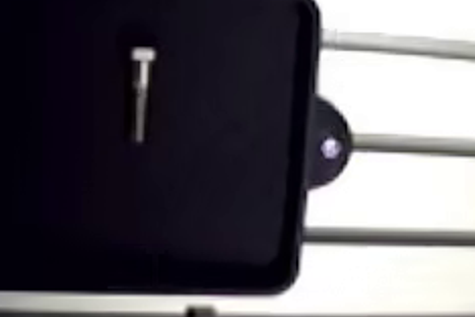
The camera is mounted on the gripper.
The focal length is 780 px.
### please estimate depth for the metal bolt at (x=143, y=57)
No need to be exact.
0.34 m

